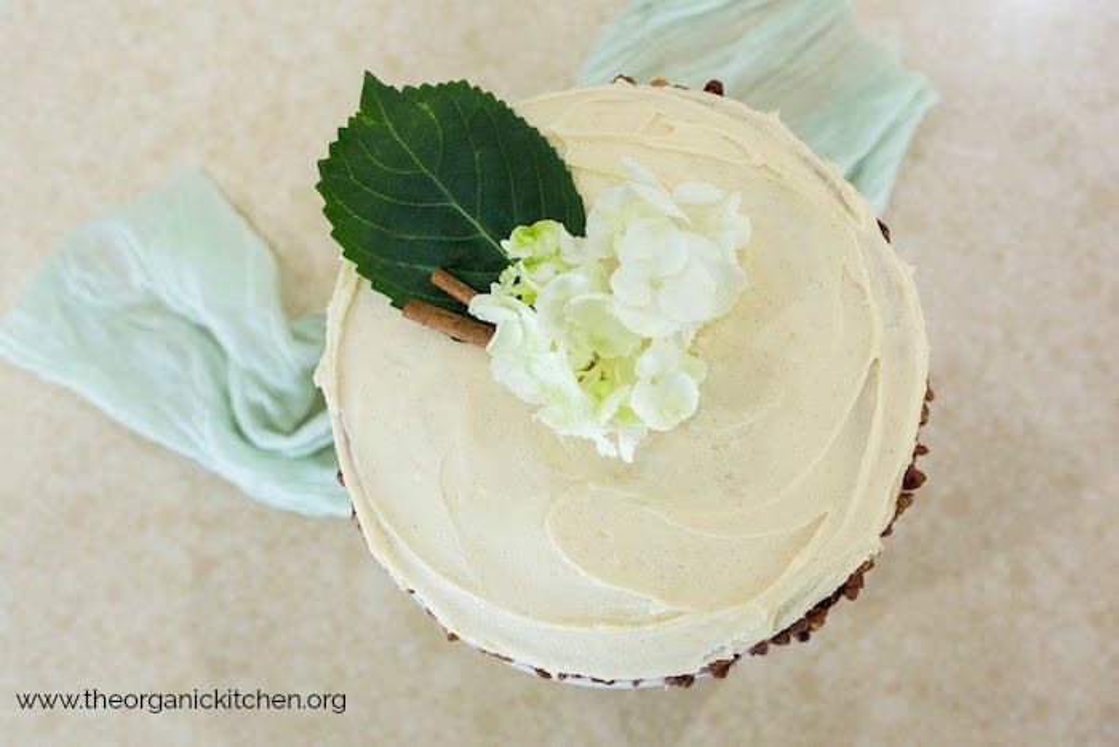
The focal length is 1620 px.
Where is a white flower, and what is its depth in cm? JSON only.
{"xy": [617, 309], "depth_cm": 54.5}
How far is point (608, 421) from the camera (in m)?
0.57
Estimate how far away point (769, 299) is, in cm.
62.0
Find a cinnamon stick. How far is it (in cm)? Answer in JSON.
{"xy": [448, 322], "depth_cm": 61.5}
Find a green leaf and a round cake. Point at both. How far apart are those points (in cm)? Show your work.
Green leaf: pixel (440, 186), depth: about 62.2 cm
Round cake: pixel (691, 485), depth: about 61.7 cm
Offset across the image: about 14.9 cm
Depth offset = 62.2 - 61.7 = 0.5 cm
Straight-line distance = sqrt(offset across the image^2 + depth offset^2) = sqrt(14.9^2 + 0.5^2) = 14.9 cm
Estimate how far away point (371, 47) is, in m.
0.88
